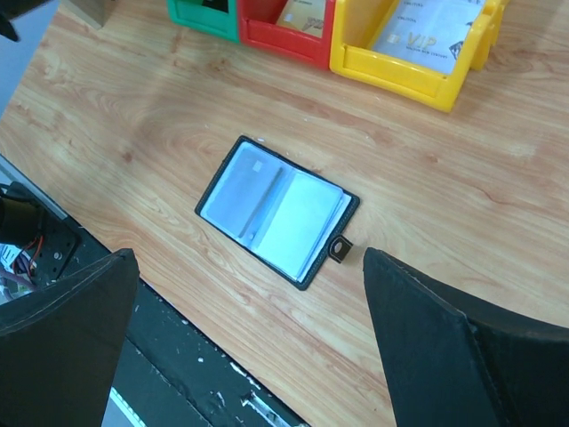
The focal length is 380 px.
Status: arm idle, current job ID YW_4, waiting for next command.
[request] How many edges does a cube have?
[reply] A cube has twelve edges.
[request] From this vantage point, how far off is the card holder at pixel (278, 212) (cm)? Use a full sentence.
[reply] The distance from the camera to the card holder at pixel (278, 212) is 38.6 centimetres.
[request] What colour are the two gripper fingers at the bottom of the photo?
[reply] The gripper fingers are black or dark grey.
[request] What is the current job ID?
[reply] The current job ID is YW_4.
[request] Looking at this photo, what's the depth of the spot at (6, 287) (cm)? Use a full sentence.
[reply] The range from the camera to the spot at (6, 287) is 52.8 centimetres.
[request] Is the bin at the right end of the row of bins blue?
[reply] No, the bin at the right end of the row is yellow.
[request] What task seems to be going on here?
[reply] Sorting cards or badges into coloured bins
